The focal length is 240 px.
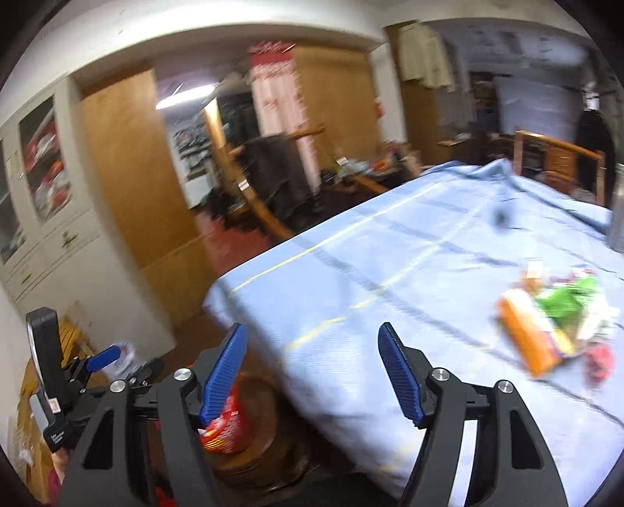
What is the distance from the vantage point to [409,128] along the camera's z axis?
6.923 feet

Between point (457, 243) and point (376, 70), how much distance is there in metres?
2.657

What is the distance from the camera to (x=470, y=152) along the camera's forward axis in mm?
2196

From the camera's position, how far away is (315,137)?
1.885m

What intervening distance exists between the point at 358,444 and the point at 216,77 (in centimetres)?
320.6

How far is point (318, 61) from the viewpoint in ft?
5.189

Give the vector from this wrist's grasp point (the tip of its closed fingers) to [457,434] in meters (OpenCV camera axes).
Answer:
(0.039, 0.011, -0.083)

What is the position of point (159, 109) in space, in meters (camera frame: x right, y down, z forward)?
(-1.003, -1.018, 1.063)

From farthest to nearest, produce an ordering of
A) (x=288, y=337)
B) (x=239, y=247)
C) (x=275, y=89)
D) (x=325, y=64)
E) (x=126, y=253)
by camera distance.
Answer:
(x=239, y=247), (x=325, y=64), (x=275, y=89), (x=126, y=253), (x=288, y=337)

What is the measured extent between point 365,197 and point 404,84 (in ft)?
5.959

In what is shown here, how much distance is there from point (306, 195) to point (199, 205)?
12.268 ft

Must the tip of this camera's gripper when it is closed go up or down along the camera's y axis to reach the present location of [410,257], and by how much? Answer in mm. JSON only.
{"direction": "up", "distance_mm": 49}

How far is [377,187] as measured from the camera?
104.9cm

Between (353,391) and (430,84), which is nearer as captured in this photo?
(353,391)

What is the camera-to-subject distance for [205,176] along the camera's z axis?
3812 millimetres

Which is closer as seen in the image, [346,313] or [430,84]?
[346,313]

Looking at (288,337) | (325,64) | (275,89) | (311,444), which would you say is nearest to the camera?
(288,337)

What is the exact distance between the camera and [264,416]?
1.703ft

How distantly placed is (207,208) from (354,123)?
9.664 ft

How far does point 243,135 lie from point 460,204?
388.5cm

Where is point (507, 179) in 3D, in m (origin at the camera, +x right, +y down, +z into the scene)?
(0.632, -0.281, 0.554)

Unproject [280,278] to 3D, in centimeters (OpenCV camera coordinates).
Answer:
(-5.0, 1.9, 36.5)

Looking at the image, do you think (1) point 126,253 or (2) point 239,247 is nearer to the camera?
(1) point 126,253

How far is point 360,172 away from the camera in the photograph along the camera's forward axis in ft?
7.104

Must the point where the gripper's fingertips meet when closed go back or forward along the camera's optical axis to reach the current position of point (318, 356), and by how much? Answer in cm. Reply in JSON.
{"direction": "forward", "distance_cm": 10.6}

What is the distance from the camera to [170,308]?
155.1cm

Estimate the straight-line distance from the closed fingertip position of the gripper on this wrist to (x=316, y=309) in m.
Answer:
0.168
